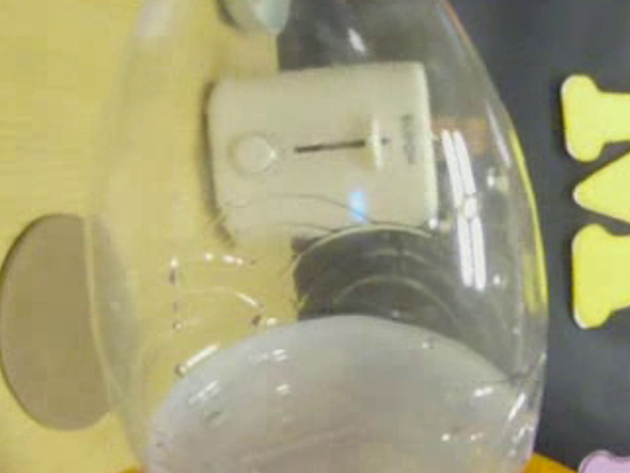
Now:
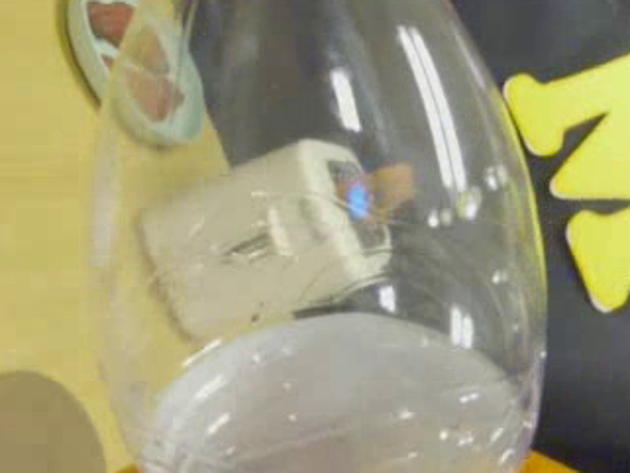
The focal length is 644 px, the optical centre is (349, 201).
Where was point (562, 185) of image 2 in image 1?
[585, 193]
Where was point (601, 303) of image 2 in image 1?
[582, 318]
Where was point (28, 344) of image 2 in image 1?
[70, 201]
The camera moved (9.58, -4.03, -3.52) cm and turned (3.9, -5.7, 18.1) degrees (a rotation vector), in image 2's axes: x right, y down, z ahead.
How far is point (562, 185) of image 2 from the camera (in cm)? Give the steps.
Match in image 1: (585, 193)
Lens distortion: too large to triangulate
Estimated depth ≈ 79.8 cm
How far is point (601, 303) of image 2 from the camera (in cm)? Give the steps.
Match in image 1: (582, 318)
Lens distortion: too large to triangulate
Estimated depth ≈ 79.0 cm
